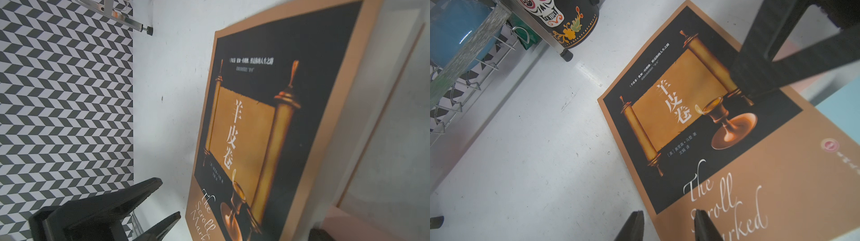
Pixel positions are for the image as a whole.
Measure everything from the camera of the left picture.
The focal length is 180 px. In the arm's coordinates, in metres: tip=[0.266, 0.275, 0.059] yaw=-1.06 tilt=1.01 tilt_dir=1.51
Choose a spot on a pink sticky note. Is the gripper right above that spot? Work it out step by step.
Pink sticky note: pixel (358, 235)
Spot straight below the gripper: (251, 220)
Error right in the image ≈ 0.049 m
Error up in the image ≈ 0.004 m
Image right, in the arm's axes = (cos(yaw), sin(yaw)) = (cos(-1.06), sin(-1.06)) = (0.489, -0.872)
Image up, in the arm's axes = (-sin(yaw), cos(yaw)) = (0.872, 0.489)
Move = error right × image right + error up × image up = 0.049 × (0.489, -0.872) + 0.004 × (0.872, 0.489) = (0.027, -0.041) m
Goal = tip + move = (0.266, 0.275) + (0.027, -0.041) = (0.293, 0.234) m
Length of the move = √(0.027² + (-0.041)²) = 0.049 m
Lined up (within 0.02 m)? 0.049 ≥ 0.02, so no
